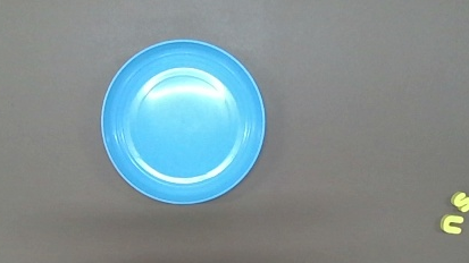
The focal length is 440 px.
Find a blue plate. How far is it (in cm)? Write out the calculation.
Position in the image: (183, 115)
Opposite edges: (101, 121), (264, 121)
Span in the image = 264 - 101 = 163 px
Physical span ~ 19.6 cm
Depth = focal length * physical span / span in the image = 440 * 19.6 / 163 = 52.9 cm
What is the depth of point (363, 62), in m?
0.54
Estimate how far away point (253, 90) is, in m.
0.52
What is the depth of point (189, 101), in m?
0.54
